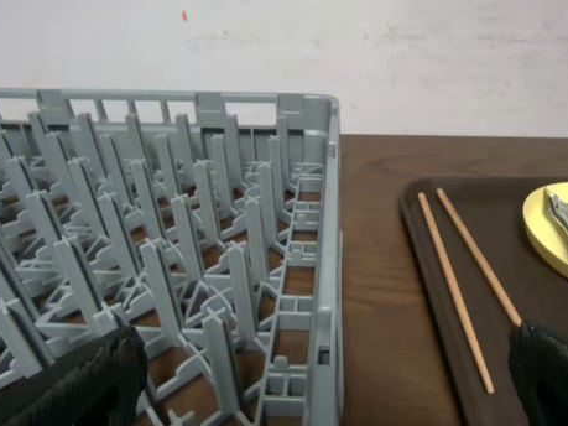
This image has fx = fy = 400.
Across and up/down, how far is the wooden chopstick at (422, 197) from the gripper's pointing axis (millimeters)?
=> 110 mm to the right / 117 mm down.
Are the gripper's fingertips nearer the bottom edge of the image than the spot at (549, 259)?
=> Yes.
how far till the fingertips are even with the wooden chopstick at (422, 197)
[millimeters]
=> 333 mm.
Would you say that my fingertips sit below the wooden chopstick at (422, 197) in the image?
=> Yes.
